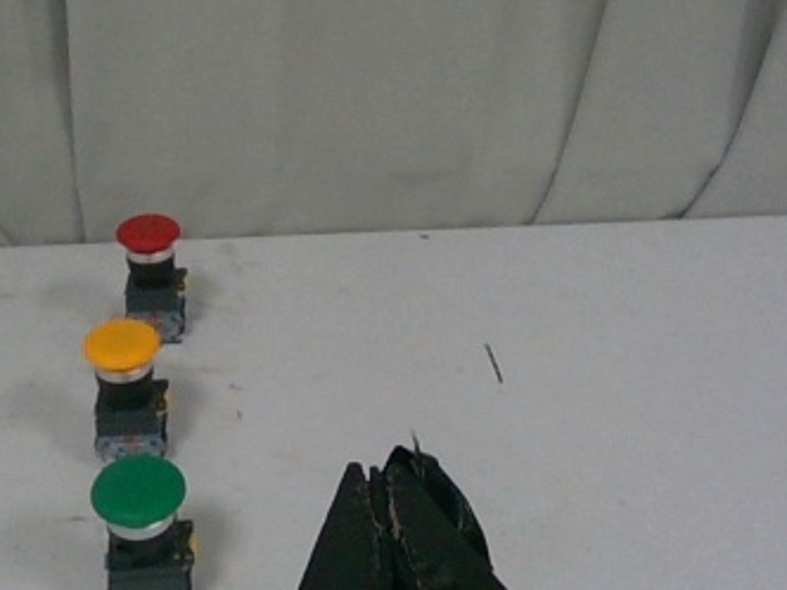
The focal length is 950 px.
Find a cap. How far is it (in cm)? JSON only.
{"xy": [143, 489], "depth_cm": 37.7}
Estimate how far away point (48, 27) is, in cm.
58.6
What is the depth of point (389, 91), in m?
0.62
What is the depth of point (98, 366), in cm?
45.6
